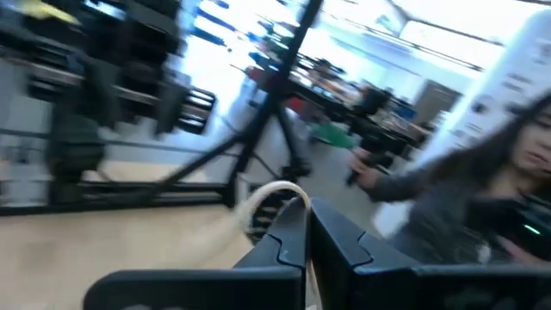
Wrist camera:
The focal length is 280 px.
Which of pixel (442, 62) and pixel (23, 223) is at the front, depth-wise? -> Pixel (23, 223) is the nearer one.
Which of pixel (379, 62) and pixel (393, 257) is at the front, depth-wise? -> Pixel (393, 257) is the nearer one.
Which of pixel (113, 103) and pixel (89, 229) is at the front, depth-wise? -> Pixel (113, 103) is the nearer one.
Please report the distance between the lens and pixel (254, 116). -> Estimated at 67.7cm.
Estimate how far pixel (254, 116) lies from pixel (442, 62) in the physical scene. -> roughly 487.8cm
